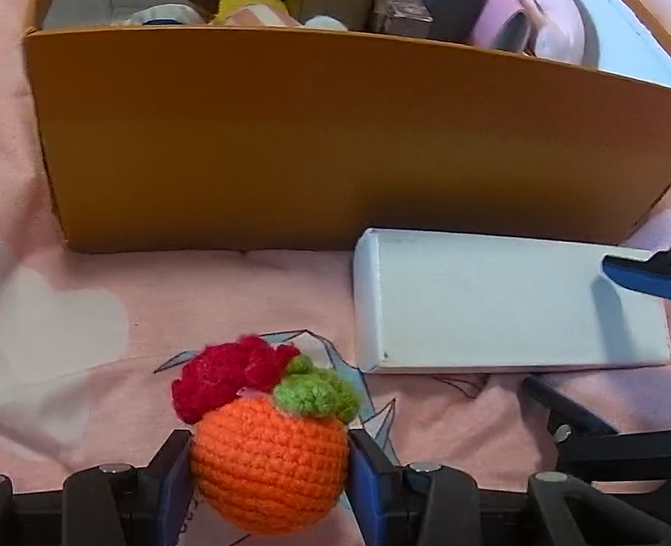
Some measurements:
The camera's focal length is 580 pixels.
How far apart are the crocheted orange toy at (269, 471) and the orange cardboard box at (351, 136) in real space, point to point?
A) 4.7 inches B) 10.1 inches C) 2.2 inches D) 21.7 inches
A
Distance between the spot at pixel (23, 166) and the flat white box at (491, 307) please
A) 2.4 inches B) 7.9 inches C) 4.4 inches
B
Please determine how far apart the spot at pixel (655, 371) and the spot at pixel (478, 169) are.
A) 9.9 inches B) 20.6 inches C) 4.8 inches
C
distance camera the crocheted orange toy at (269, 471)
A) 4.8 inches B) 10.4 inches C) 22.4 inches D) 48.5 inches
A
